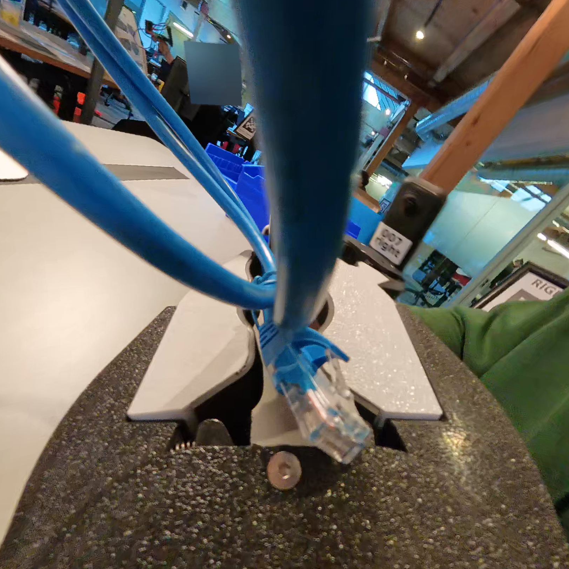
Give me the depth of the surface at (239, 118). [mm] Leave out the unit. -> 3264
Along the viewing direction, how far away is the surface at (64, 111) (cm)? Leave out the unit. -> 202.2
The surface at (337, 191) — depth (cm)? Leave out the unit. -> 4.0
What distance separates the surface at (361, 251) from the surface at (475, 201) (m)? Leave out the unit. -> 4.634
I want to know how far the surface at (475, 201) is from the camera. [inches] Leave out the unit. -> 154.2
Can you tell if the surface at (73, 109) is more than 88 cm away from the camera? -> Yes
